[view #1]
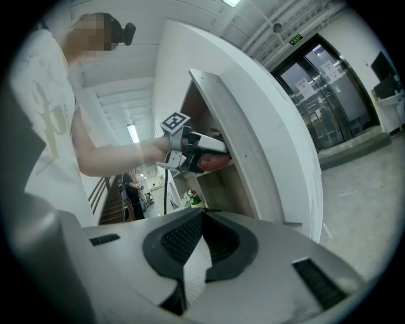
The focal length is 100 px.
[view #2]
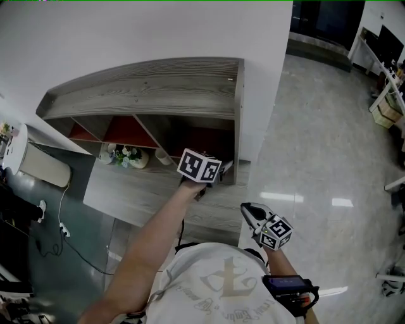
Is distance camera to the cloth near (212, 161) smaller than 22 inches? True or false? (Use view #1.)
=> true
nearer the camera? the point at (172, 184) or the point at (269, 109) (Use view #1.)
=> the point at (269, 109)
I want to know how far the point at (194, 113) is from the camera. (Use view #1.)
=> roughly 17.0 inches
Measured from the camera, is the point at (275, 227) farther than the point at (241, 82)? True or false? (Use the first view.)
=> false
